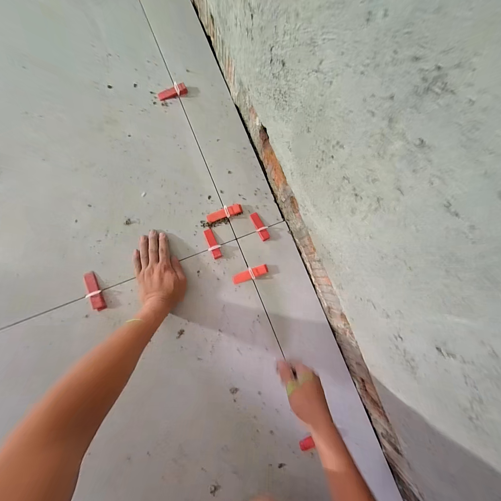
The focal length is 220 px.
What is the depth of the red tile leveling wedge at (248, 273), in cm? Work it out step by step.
Edges: (232, 279), (268, 269)
Physical span ≈ 9.0 cm
Apparent span = √((268 − 232)² + (279 − 269)²) = 37 px
Depth = focal length × physical span / apparent span = 220 × 9.0 / 37 = 53.5 cm
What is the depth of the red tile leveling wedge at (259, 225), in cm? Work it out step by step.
Edges: (253, 213), (267, 240)
Physical span ≈ 7.7 cm
Apparent span = √((267 − 253)² + (240 − 213)²) = 30 px
Depth = focal length × physical span / apparent span = 220 × 7.7 / 30 = 56.5 cm
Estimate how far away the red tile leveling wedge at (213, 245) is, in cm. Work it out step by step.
Edges: (204, 229), (220, 258)
Physical span ≈ 7.7 cm
Apparent span = √((220 − 204)² + (258 − 229)²) = 33 px
Depth = focal length × physical span / apparent span = 220 × 7.7 / 33 = 51.3 cm
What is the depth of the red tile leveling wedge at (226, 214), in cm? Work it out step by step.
Edges: (206, 219), (241, 207)
Physical span ≈ 9.1 cm
Apparent span = √((241 − 206)² + (219 − 207)²) = 37 px
Depth = focal length × physical span / apparent span = 220 × 9.1 / 37 = 54.1 cm
